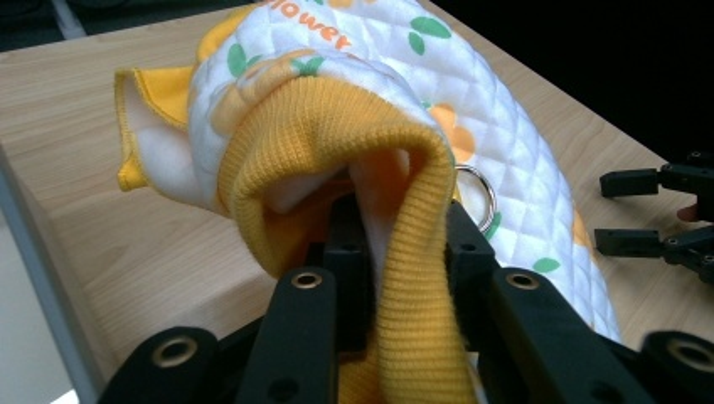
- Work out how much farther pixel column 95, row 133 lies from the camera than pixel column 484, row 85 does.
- 17 centimeters
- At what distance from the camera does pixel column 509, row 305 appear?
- 6 centimeters
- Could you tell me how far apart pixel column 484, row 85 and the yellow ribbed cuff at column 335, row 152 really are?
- 6 centimeters
